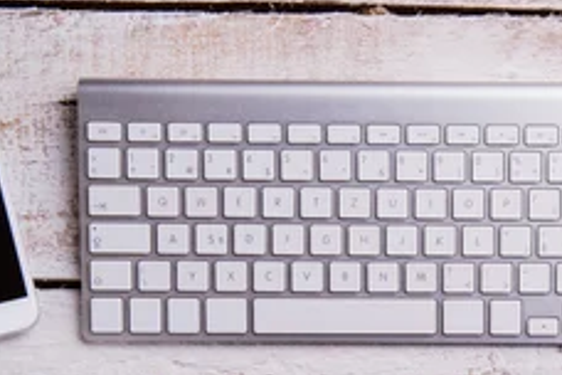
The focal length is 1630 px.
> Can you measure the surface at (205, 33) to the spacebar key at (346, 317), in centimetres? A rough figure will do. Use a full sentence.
Measured point to point, the surface at (205, 33) and the spacebar key at (346, 317) are 16 cm apart.
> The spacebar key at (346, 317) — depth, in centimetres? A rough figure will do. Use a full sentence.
The depth of the spacebar key at (346, 317) is 83 cm.
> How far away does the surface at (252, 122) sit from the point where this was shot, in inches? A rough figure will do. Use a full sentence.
Looking through the camera, the surface at (252, 122) is about 32 in away.
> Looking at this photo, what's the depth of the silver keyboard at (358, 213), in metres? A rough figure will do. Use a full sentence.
The camera is separated from the silver keyboard at (358, 213) by 0.82 m.
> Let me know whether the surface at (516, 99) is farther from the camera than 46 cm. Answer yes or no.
Yes
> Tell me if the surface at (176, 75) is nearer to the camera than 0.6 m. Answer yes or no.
No
